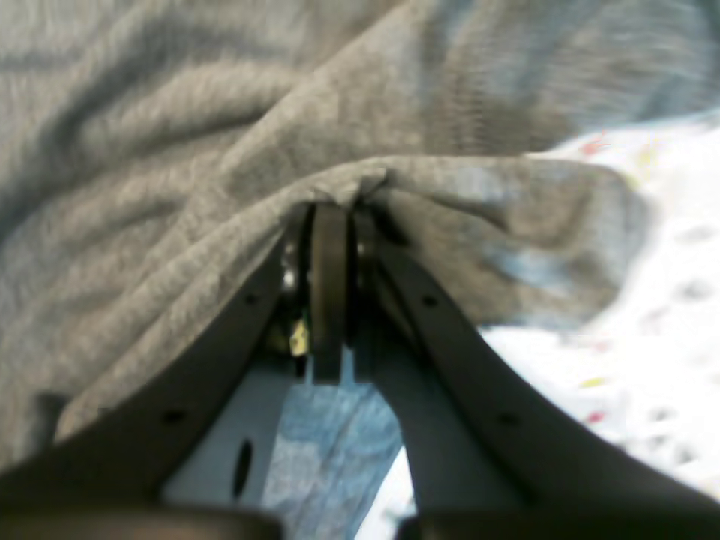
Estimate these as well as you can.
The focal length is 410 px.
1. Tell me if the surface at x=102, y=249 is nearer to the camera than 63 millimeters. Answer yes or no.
no
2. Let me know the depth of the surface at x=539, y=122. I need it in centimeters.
12.9 centimeters
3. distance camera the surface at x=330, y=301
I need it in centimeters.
9.1 centimeters
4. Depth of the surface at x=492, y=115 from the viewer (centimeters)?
12.8 centimeters
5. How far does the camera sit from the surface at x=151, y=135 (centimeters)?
13.2 centimeters
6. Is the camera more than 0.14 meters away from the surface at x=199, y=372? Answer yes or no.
no
